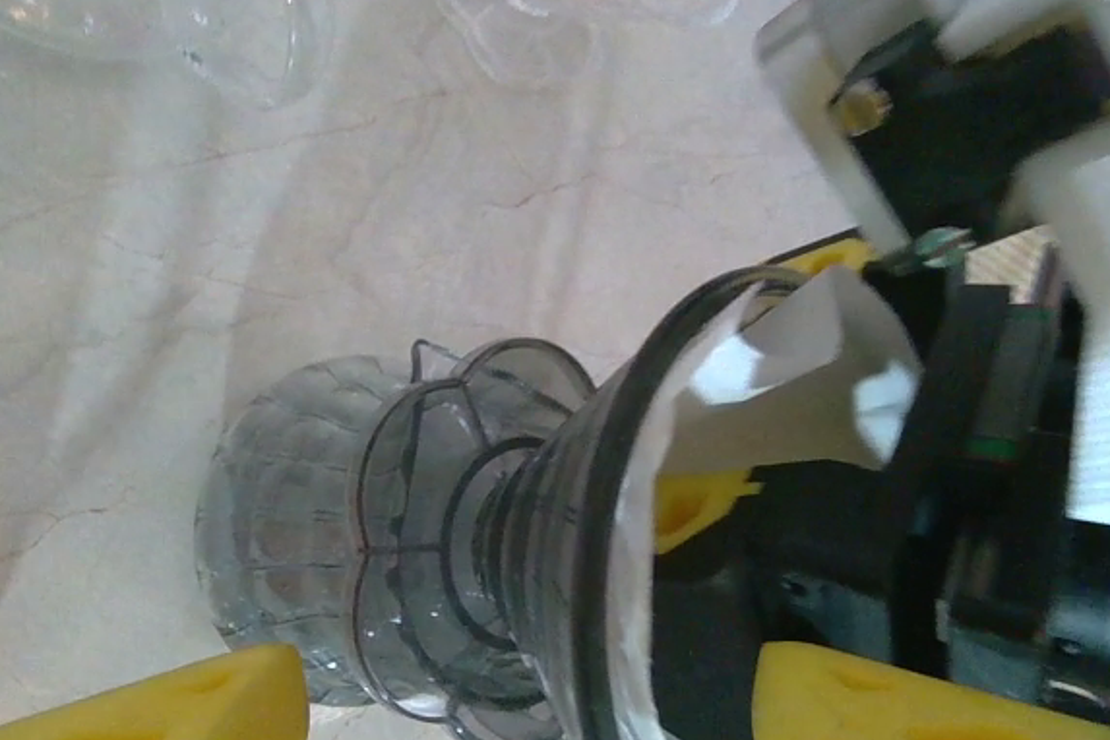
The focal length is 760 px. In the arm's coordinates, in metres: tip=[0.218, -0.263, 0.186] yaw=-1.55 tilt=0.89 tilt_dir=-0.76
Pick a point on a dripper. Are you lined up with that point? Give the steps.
Dripper: at (477, 549)
Going straight down, the gripper lands at: (143, 579)
Offset right in the picture ≈ 0.038 m
Offset up in the picture ≈ 0.011 m
Picture right, in the arm's axes = (cos(yaw), sin(yaw)) = (cos(-1.55), sin(-1.55)) = (0.021, -1.000)
Picture up, in the arm's axes = (-sin(yaw), cos(yaw)) = (1.000, 0.021)
Move = offset right * picture right + offset up * picture up = 0.038 * (0.021, -1.000) + 0.011 * (1.000, 0.021) = (0.012, -0.038) m
New position = tip + move = (0.218, -0.263) + (0.012, -0.038) = (0.230, -0.301) m
Length of the move = sqrt(0.012^2 + (-0.038)^2) = 0.040 m
Lined up (within 0.02 m)? 0.040 >= 0.02, so no
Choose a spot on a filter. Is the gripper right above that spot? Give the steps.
Filter: at (787, 386)
Going straight down, the gripper lands at: (143, 579)
Offset right in the picture ≈ 0.049 m
Offset up in the picture ≈ 0.040 m
Picture right, in the arm's axes = (cos(yaw), sin(yaw)) = (cos(-1.55), sin(-1.55)) = (0.021, -1.000)
Picture up, in the arm's axes = (-sin(yaw), cos(yaw)) = (1.000, 0.021)
Move = offset right * picture right + offset up * picture up = 0.049 * (0.021, -1.000) + 0.040 * (1.000, 0.021) = (0.041, -0.048) m
New position = tip + move = (0.218, -0.263) + (0.041, -0.048) = (0.259, -0.311) m
Length of the move = sqrt(0.041^2 + (-0.048)^2) = 0.063 m
Lined up (within 0.02 m)? 0.063 >= 0.02, so no
